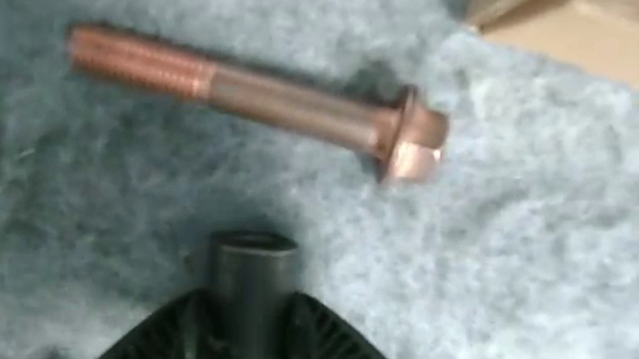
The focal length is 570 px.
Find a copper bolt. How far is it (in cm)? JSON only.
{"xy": [257, 105], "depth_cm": 10.7}
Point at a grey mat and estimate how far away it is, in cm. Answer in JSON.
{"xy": [567, 279], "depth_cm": 11.8}
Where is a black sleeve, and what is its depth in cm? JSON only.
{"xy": [251, 264], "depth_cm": 10.4}
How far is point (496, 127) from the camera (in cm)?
11.4
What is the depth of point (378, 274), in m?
0.118
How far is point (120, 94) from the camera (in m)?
0.114
